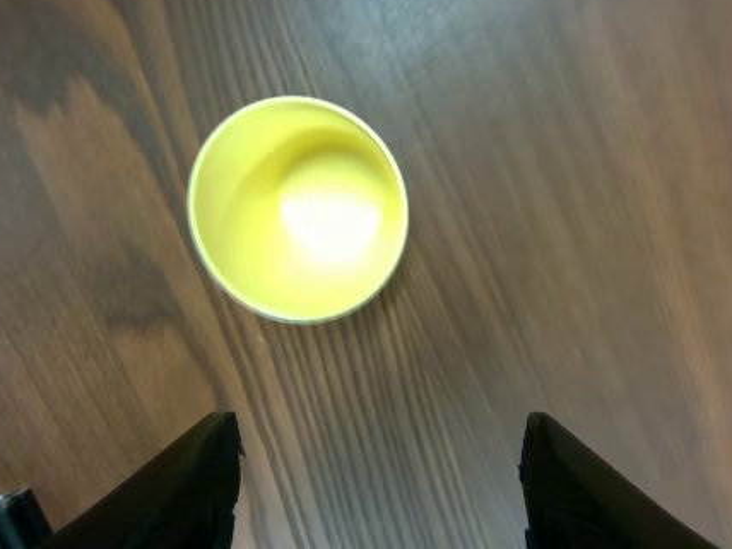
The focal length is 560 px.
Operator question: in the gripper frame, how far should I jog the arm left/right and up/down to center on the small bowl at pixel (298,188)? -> 42mm left, 25mm down.
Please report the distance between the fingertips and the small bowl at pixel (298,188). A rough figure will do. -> Approx. 195mm.
